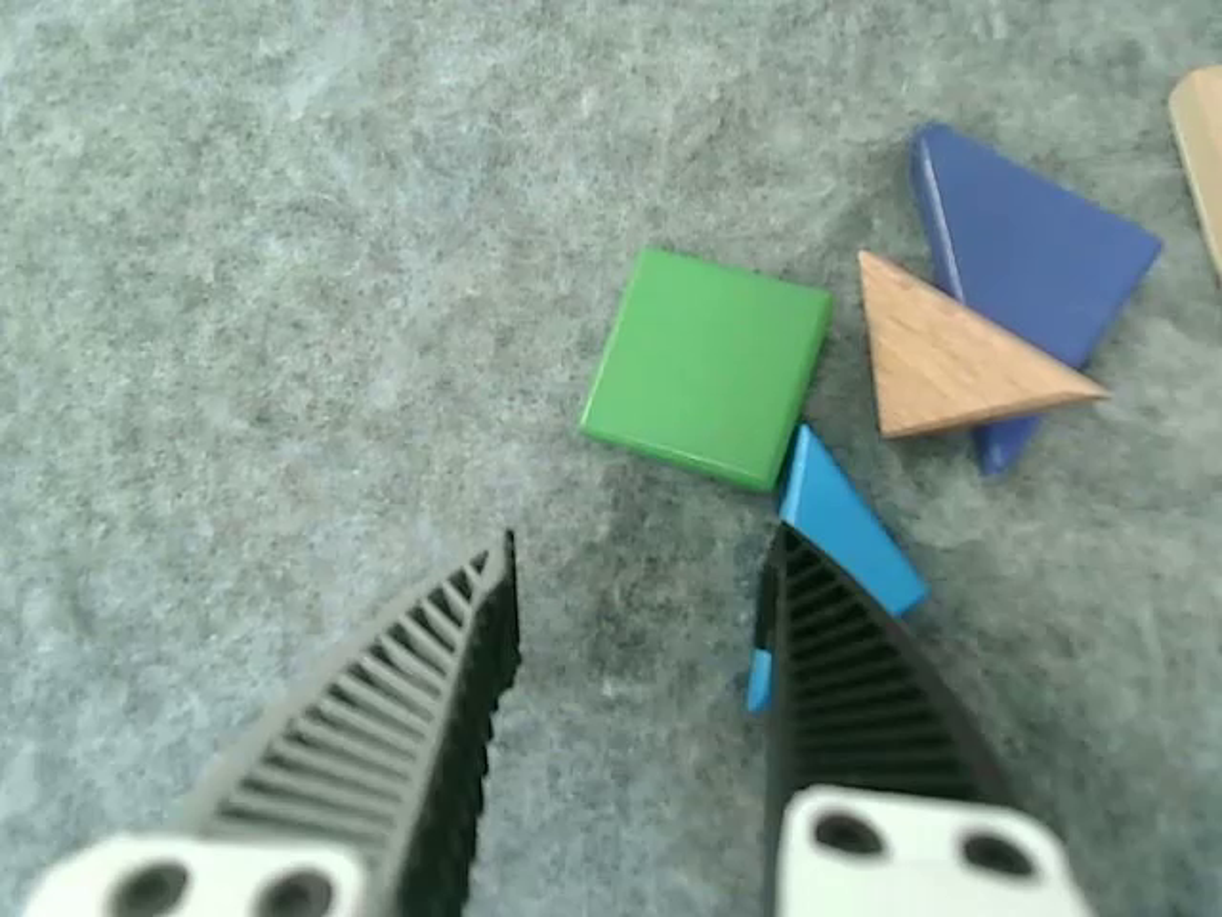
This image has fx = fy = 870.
Q: How far away does the wooden triangle seen at (951, 371) sit from the point where this was shot? A rough figure will do.
A: 13 cm
Q: How wide is the green square seen at (701, 381), so I know how far to open the claw? A rough figure will do.
A: 3 cm
Q: how far apart the blue triangle seen at (1051, 266) and the wooden triangle seen at (951, 371)
A rough figure will do.
A: 3 cm
Q: What's the distance from my viewpoint to the green square seen at (701, 381)? A rough figure will do.
A: 14 cm
